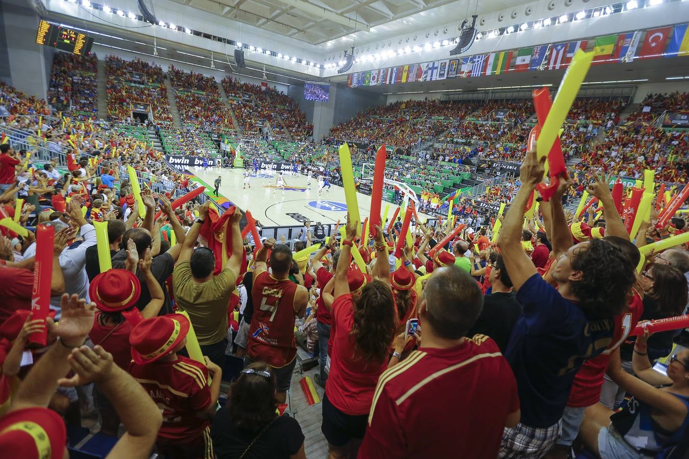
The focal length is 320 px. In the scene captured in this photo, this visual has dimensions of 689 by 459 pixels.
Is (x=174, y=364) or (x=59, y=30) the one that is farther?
(x=59, y=30)

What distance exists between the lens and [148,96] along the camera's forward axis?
31875mm

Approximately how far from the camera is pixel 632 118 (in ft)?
67.7

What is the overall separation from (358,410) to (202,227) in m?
2.13

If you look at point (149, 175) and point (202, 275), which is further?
point (149, 175)

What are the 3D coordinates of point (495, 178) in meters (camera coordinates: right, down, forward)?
(10.22, -3.48, 21.97)

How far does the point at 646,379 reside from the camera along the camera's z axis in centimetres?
195

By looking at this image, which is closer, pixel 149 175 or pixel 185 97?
pixel 149 175

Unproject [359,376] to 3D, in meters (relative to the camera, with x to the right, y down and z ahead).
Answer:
(0.08, 0.83, 1.82)

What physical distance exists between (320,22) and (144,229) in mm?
29506

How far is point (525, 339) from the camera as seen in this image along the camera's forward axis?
4.75 ft

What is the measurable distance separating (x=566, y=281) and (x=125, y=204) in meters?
7.75

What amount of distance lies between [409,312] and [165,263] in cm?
202

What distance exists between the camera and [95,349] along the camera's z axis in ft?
3.54

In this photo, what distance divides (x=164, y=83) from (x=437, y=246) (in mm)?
38731

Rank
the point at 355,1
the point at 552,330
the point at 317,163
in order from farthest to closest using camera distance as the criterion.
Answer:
the point at 317,163, the point at 355,1, the point at 552,330

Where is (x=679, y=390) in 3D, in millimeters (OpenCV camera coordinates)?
(1570, 756, 1521)

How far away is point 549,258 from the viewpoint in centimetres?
336

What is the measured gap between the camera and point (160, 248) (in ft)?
11.3

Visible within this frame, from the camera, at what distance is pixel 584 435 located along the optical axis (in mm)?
2021

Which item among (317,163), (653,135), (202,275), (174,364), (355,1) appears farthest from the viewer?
(317,163)

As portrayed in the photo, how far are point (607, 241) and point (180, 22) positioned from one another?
3369cm

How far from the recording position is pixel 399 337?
1686 millimetres
